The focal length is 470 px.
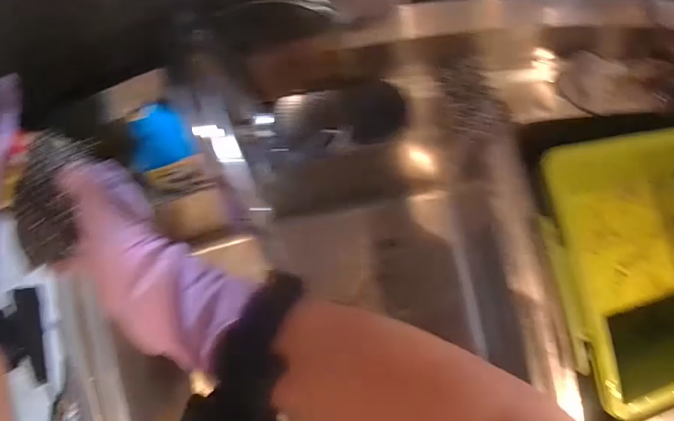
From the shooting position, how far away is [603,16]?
48.8 centimetres

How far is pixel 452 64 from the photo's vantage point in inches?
21.41

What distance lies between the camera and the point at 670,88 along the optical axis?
1.759 ft

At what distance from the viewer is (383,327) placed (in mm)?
219

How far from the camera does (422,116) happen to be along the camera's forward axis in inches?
22.04

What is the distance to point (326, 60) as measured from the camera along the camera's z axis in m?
0.45

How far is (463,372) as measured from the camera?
0.20 metres

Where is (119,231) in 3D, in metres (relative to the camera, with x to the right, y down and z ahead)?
(-0.136, 0.008, 0.268)

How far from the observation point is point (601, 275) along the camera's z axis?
0.71 m

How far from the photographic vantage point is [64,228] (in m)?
0.28
